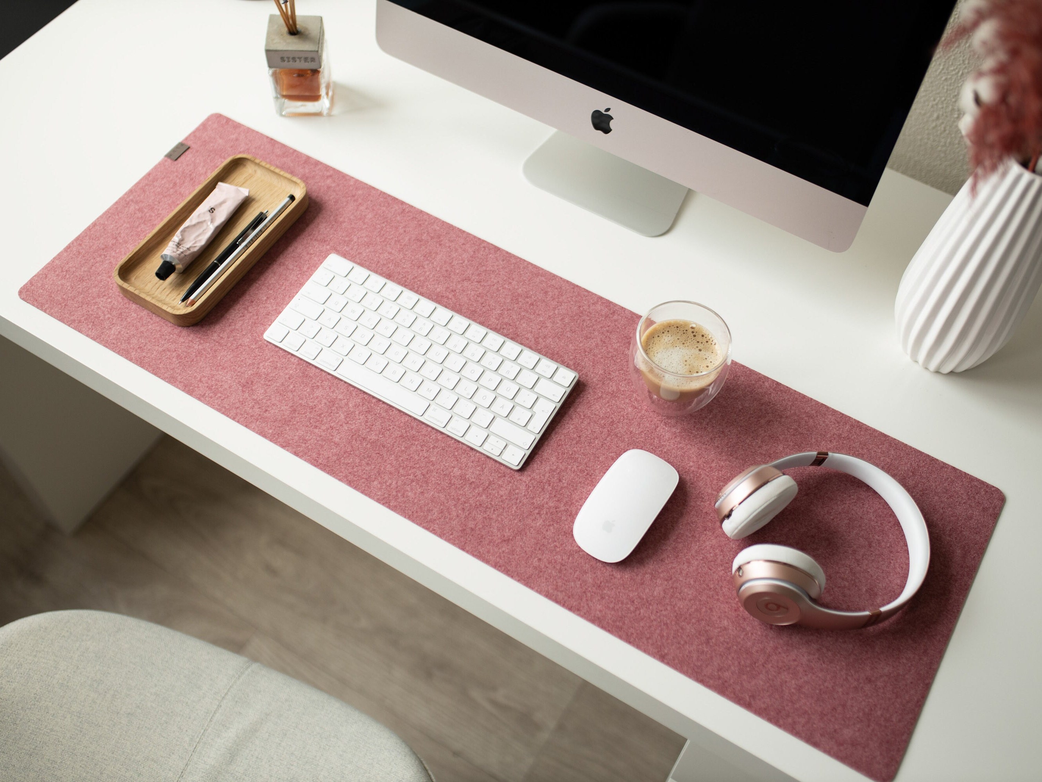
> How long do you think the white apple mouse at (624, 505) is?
10.3 centimeters
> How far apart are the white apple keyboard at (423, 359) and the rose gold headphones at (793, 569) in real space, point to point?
38.5 centimeters
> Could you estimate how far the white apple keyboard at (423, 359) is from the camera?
103.4 centimeters
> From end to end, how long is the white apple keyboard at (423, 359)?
26.4 centimeters
